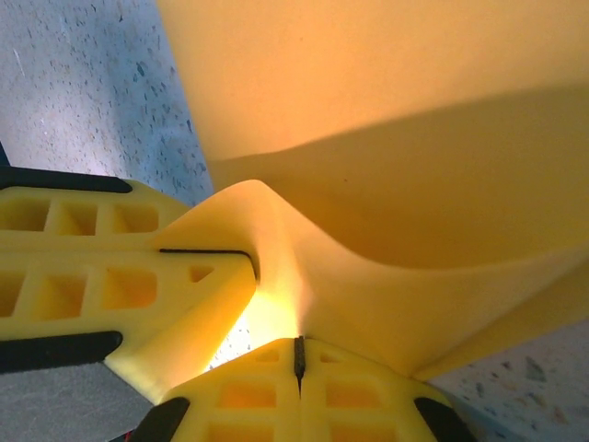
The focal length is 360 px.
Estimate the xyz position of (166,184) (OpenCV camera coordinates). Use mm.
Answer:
(-45, -14, 126)

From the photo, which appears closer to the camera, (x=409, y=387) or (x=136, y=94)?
(x=409, y=387)

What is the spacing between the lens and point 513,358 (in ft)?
0.18

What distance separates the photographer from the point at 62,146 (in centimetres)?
22.8

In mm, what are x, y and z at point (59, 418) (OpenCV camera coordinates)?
(-46, 38, 70)

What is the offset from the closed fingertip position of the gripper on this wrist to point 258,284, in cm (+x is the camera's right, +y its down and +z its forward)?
(-1.1, -1.9, 0.3)

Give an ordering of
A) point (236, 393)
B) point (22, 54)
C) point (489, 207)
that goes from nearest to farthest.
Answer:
point (489, 207) → point (236, 393) → point (22, 54)

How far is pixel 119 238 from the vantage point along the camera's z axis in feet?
0.26

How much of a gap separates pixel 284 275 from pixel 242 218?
1.7cm

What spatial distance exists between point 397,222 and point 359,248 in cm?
1.0

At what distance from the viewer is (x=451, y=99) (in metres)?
0.05

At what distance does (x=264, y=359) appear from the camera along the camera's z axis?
7.8 centimetres

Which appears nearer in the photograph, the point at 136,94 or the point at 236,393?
the point at 236,393

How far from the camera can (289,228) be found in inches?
3.09

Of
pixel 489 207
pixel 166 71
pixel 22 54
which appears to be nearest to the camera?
pixel 489 207

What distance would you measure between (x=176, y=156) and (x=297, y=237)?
5.7 centimetres

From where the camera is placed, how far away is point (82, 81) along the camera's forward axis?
0.16 metres

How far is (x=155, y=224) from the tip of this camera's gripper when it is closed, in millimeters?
51

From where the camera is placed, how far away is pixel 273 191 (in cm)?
8.1

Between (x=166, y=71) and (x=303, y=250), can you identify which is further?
(x=166, y=71)

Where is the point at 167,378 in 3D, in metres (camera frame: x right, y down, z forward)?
(-0.027, 0.032, 0.075)

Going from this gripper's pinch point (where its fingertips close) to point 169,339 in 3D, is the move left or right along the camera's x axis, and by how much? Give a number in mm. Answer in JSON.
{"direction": "left", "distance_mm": 26}

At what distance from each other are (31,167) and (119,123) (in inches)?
11.57

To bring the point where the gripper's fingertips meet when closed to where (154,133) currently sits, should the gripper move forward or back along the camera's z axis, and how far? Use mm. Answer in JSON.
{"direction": "forward", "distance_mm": 26}

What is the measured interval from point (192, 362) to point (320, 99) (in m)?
0.06

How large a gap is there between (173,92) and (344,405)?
0.296ft

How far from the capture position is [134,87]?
0.12m
